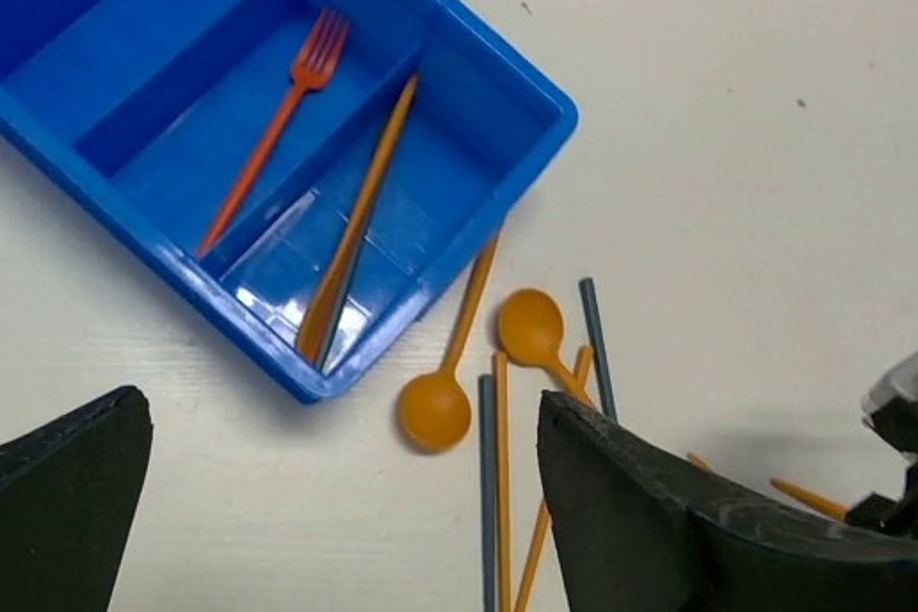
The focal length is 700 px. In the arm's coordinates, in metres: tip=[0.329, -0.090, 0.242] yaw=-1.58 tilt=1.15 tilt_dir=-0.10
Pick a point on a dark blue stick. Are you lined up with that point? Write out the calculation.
Dark blue stick: at (488, 401)
Where the gripper would land if it went straight down: (268, 465)
Error right in the picture ~ 0.122 m
Error up in the picture ~ 0.036 m
Picture right, in the arm's axes = (cos(yaw), sin(yaw)) = (cos(-1.58), sin(-1.58)) = (-0.009, -1.000)
Picture up, in the arm's axes = (-sin(yaw), cos(yaw)) = (1.000, -0.009)
Move = error right * picture right + error up * picture up = 0.122 * (-0.009, -1.000) + 0.036 * (1.000, -0.009) = (0.035, -0.122) m
Target = tip + move = (0.329, -0.090) + (0.035, -0.122) = (0.364, -0.212) m
Distance to move = sqrt(0.035**2 + (-0.122)**2) = 0.127 m
Lined up (within 0.02 m)? 0.127 >= 0.02, so no
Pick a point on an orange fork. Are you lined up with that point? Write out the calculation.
Orange fork: at (314, 66)
Where the gripper would land if it went straight down: (268, 465)
Error right in the picture ~ 0.017 m
Error up in the picture ~ 0.230 m
Picture right, in the arm's axes = (cos(yaw), sin(yaw)) = (cos(-1.58), sin(-1.58)) = (-0.009, -1.000)
Picture up, in the arm's axes = (-sin(yaw), cos(yaw)) = (1.000, -0.009)
Move = error right * picture right + error up * picture up = 0.017 * (-0.009, -1.000) + 0.230 * (1.000, -0.009) = (0.230, -0.019) m
Target = tip + move = (0.329, -0.090) + (0.230, -0.019) = (0.559, -0.109) m
Distance to move = sqrt(0.230**2 + (-0.019)**2) = 0.231 m
Lined up (within 0.02 m)? 0.231 >= 0.02, so no
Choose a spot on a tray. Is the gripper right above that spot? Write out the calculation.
Tray: at (123, 31)
Where the gripper would land if it went straight down: (268, 465)
Error right in the picture ~ -0.094 m
Error up in the picture ~ 0.243 m
Picture right, in the arm's axes = (cos(yaw), sin(yaw)) = (cos(-1.58), sin(-1.58)) = (-0.009, -1.000)
Picture up, in the arm's axes = (-sin(yaw), cos(yaw)) = (1.000, -0.009)
Move = error right * picture right + error up * picture up = -0.094 * (-0.009, -1.000) + 0.243 * (1.000, -0.009) = (0.244, 0.092) m
Target = tip + move = (0.329, -0.090) + (0.244, 0.092) = (0.573, 0.002) m
Distance to move = sqrt(0.244**2 + 0.092**2) = 0.261 m
Lined up (within 0.02 m)? 0.261 >= 0.02, so no
